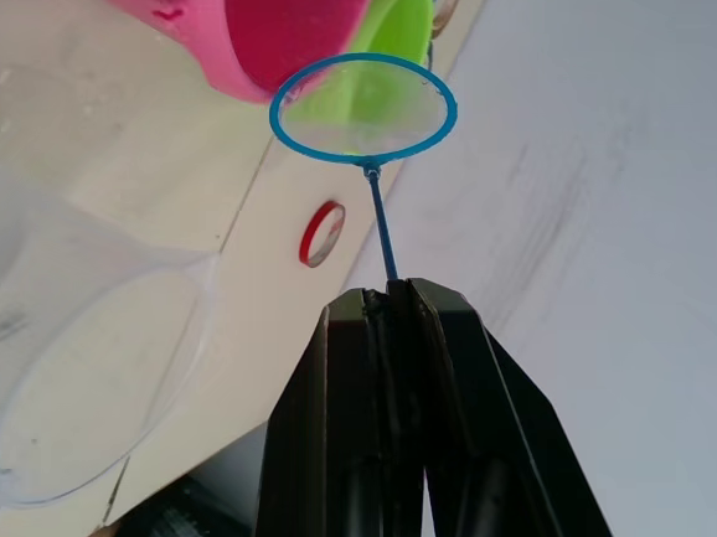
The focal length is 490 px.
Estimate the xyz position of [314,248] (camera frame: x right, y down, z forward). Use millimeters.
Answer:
(-45, -20, 495)

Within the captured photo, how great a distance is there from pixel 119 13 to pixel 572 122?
2.100 ft

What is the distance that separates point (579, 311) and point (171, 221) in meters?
0.600

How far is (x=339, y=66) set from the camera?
19.3cm

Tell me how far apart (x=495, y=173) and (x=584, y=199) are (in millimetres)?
131

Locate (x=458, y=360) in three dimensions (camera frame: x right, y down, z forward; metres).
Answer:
(0.013, 0.012, 0.066)

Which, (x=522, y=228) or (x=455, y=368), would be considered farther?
(x=522, y=228)

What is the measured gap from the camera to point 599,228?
2.231 ft

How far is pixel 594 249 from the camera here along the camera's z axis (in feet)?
2.241

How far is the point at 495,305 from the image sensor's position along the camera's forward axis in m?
0.722

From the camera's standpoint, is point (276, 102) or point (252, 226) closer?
point (276, 102)

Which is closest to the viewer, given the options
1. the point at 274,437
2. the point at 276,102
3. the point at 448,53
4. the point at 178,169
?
the point at 274,437

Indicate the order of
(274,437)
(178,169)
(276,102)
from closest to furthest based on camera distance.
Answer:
(274,437), (276,102), (178,169)

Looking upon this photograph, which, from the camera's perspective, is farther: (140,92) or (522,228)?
(522,228)

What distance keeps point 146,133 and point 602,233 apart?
24.96 inches

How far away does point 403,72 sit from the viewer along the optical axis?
20.0 centimetres

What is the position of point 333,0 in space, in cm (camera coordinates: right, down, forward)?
(-1.1, -11.8, 21.3)

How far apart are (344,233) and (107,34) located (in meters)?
0.377

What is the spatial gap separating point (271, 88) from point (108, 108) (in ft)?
0.225

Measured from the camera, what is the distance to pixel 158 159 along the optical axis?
0.238m

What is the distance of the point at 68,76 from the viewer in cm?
18.2

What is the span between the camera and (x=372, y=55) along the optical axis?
198 millimetres

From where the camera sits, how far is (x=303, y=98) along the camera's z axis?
0.189m
